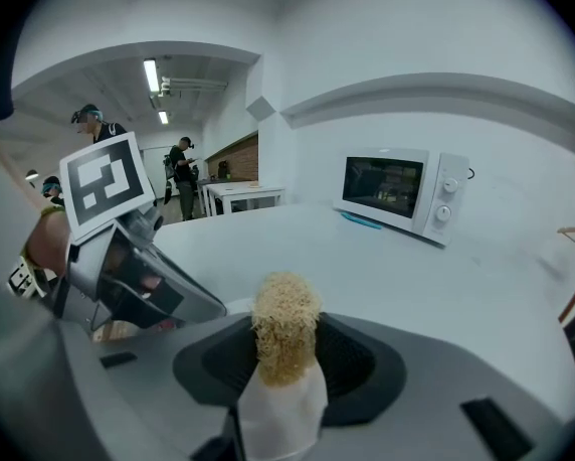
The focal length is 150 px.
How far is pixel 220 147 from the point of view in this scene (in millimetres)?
3076

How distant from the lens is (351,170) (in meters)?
0.516

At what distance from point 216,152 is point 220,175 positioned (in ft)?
2.255

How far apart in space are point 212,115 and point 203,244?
15.499 ft

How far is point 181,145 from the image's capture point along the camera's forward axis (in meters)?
2.154

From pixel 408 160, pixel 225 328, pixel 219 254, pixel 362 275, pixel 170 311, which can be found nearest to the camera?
pixel 225 328

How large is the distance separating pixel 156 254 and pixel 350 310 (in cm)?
22.3

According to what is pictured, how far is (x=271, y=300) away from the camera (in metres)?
0.096

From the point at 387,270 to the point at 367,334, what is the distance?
0.232 metres

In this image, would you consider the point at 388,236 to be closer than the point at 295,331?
No

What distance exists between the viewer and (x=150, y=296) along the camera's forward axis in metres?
0.087

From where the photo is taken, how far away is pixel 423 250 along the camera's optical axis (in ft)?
1.037

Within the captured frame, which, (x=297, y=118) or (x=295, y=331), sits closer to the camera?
(x=295, y=331)

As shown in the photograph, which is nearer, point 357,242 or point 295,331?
point 295,331

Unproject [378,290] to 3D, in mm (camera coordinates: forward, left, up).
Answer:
(196, -136, -88)

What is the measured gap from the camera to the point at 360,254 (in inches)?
11.72

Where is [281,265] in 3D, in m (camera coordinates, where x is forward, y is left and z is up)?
(0.255, 0.009, -0.060)

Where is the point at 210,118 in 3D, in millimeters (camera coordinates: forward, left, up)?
(3506, 2157, 3213)

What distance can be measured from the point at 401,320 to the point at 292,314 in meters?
0.159

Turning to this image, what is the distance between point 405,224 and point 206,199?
2.400 meters

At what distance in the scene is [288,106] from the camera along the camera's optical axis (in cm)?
116.3

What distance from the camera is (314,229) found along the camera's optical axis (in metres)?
0.417

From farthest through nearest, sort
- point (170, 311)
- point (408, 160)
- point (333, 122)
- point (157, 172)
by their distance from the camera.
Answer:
1. point (157, 172)
2. point (333, 122)
3. point (408, 160)
4. point (170, 311)
